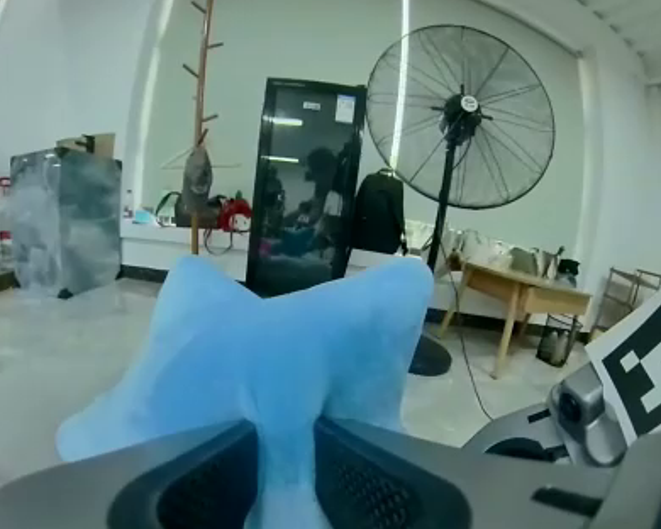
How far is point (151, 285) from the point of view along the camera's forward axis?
57.11 inches

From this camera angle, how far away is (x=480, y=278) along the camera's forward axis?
1.25 metres

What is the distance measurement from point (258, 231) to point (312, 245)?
0.731 feet

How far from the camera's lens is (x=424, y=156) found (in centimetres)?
106.3

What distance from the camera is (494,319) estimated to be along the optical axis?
5.780 ft

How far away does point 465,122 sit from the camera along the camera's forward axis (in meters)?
0.97

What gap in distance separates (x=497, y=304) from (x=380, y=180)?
119.8 cm

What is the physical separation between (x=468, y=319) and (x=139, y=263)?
92.36 inches

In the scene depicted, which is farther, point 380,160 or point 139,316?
point 380,160

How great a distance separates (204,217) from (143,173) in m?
0.65

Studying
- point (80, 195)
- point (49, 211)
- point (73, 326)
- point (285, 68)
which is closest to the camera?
point (73, 326)

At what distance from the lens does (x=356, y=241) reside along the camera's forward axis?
1606 millimetres

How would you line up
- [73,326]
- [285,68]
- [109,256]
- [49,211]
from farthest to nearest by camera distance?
[285,68] → [109,256] → [49,211] → [73,326]

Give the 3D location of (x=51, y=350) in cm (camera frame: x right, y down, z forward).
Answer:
(-100.0, 29.4, 56.5)

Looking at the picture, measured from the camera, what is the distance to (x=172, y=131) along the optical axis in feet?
4.98

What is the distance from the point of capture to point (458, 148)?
42.21 inches

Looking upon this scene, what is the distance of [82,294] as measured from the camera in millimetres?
1063

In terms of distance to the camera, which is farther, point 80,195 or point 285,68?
point 285,68

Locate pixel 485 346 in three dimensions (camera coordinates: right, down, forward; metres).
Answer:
(0.943, 0.467, 1.422)

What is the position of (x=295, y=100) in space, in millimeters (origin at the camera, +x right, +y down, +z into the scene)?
(-114, -642, 922)

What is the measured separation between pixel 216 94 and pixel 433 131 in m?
1.44

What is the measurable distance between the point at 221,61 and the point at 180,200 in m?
1.07
